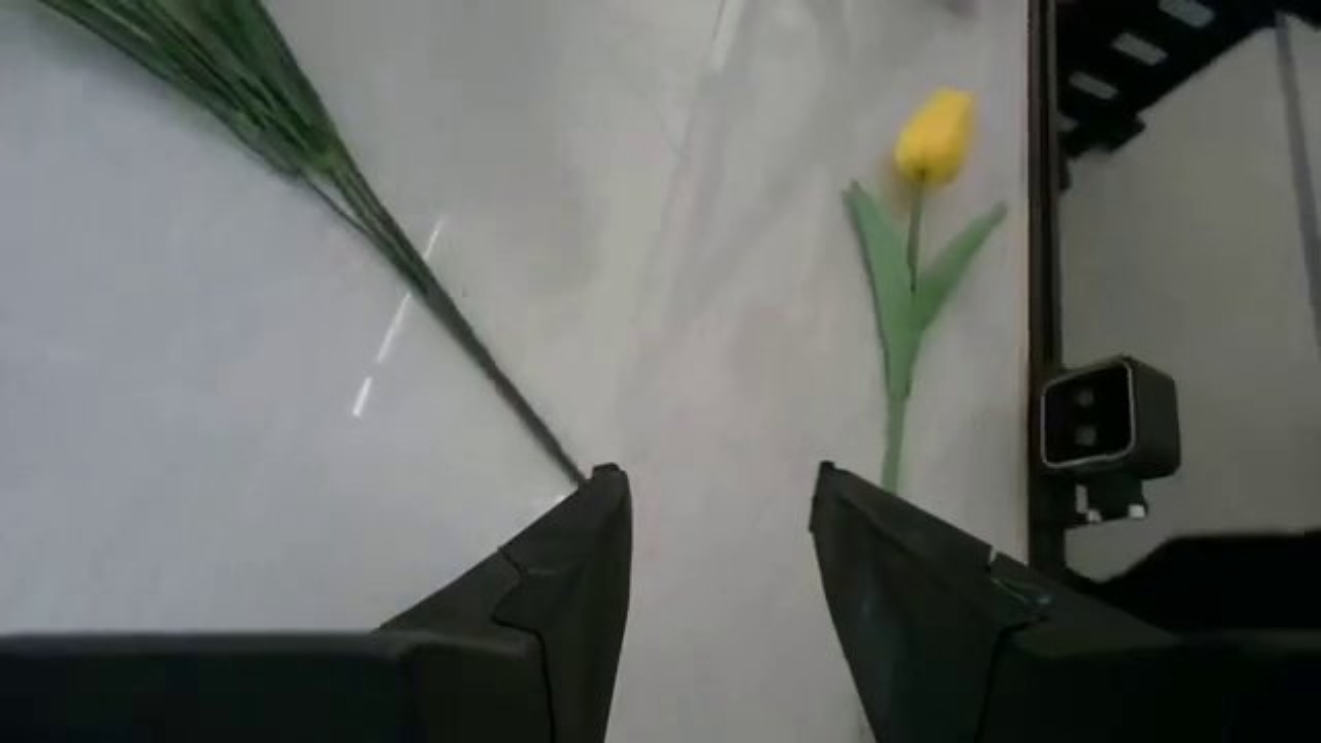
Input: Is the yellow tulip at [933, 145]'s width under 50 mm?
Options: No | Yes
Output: Yes
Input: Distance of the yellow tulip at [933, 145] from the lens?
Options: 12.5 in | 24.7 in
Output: 12.5 in
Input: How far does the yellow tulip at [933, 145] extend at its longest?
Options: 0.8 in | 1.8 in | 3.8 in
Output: 1.8 in
